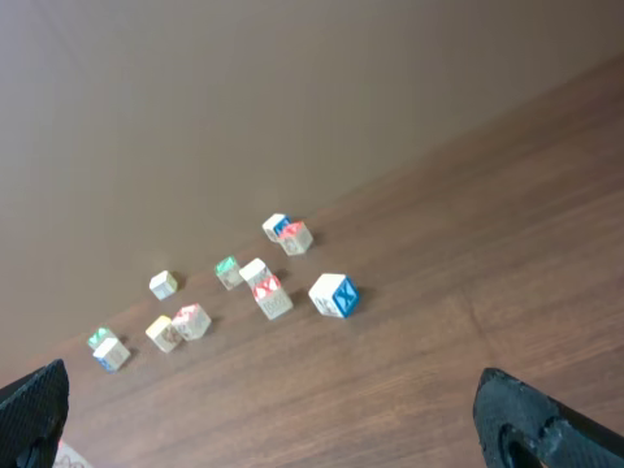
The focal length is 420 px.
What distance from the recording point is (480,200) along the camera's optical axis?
46.4 centimetres

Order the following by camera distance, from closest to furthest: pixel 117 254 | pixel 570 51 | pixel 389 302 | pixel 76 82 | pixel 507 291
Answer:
pixel 507 291 < pixel 389 302 < pixel 76 82 < pixel 570 51 < pixel 117 254

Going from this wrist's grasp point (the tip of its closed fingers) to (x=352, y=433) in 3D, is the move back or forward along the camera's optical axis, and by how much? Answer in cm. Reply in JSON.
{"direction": "forward", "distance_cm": 20.6}

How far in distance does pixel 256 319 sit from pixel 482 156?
1.112ft

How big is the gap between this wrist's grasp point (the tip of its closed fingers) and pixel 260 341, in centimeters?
36.1

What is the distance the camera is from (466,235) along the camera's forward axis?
1.397 ft

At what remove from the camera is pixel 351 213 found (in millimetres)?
586

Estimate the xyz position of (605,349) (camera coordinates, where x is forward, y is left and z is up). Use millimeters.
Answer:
(270, -176, -69)

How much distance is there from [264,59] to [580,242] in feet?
1.375

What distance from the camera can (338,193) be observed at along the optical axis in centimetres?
65.0

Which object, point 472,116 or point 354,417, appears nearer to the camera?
point 354,417

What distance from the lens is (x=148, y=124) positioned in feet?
1.906

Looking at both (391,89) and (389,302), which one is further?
(391,89)

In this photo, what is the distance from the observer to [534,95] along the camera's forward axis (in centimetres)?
60.9

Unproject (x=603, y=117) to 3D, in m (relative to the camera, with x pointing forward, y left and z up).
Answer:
(0.481, -0.312, 0.125)

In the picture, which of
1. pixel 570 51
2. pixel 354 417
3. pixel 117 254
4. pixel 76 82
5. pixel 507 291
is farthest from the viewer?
pixel 117 254

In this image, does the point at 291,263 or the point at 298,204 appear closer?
the point at 291,263

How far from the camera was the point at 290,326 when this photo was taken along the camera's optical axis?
1.437 feet

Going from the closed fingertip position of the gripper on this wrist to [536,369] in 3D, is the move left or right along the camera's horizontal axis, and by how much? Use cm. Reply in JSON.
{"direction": "right", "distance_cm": 15.0}

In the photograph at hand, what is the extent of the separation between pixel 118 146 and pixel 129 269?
210mm

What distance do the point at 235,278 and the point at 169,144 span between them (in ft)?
0.716

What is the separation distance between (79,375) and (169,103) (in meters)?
0.414

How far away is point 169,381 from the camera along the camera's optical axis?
0.462 m

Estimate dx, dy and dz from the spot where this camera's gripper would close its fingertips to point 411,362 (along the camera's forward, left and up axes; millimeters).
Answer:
(235, -84, -63)

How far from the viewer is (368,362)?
349mm

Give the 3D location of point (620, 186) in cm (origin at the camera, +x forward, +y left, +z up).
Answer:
(38.1, -26.0, 4.0)

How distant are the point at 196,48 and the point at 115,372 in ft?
1.463
